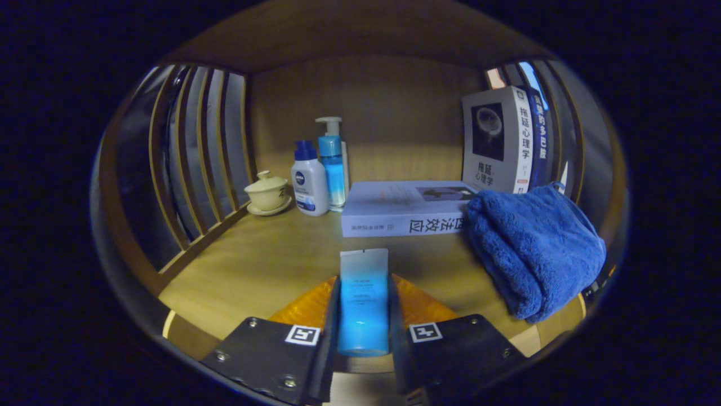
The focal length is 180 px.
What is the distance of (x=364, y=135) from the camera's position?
333 mm

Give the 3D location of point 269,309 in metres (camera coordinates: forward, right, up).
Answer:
(0.123, -0.084, -0.099)

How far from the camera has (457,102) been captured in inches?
11.35

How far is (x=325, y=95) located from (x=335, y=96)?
0.070 feet

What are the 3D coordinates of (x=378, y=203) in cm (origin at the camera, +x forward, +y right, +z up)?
(25.6, 1.9, 1.1)

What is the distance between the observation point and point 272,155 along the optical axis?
0.347m

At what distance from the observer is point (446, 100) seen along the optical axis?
29.0 centimetres

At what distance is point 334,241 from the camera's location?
225mm

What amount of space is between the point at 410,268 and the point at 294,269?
0.397 ft

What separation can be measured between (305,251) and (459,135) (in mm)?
380

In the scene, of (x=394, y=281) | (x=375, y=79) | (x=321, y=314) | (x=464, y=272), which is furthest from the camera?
(x=375, y=79)

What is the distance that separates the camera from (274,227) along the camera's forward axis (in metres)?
0.264

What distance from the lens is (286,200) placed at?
0.324 meters

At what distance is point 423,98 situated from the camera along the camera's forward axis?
0.959 ft

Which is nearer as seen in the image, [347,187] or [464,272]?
[464,272]

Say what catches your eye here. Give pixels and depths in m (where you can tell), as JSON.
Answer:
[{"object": "lidded cup", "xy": [267, 193], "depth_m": 0.282}, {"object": "white bottle", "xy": [309, 180], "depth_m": 0.270}, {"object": "orange packet", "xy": [307, 307], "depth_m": 0.090}, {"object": "folded blue towel", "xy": [535, 248]}, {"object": "light blue tube", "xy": [364, 302], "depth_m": 0.104}, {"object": "blue pump bottle", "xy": [332, 163], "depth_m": 0.284}]

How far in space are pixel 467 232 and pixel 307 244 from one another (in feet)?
0.699

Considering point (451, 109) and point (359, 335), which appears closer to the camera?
point (359, 335)
